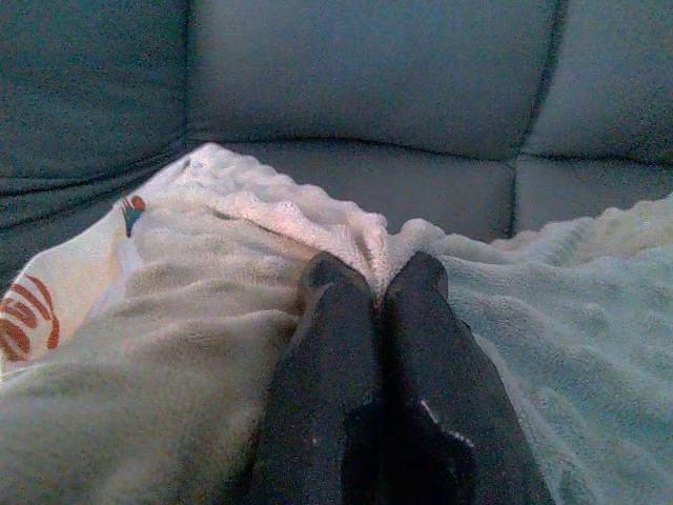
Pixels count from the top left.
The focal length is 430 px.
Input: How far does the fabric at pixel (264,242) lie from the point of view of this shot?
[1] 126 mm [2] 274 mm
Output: 1
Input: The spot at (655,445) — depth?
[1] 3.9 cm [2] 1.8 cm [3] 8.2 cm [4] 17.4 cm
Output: 3
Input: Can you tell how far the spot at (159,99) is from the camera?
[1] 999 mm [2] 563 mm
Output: 2
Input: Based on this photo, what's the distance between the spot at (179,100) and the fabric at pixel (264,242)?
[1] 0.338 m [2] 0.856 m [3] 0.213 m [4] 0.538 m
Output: 4
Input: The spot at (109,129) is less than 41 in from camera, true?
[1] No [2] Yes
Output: 2
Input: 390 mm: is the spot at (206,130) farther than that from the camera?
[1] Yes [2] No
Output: 1
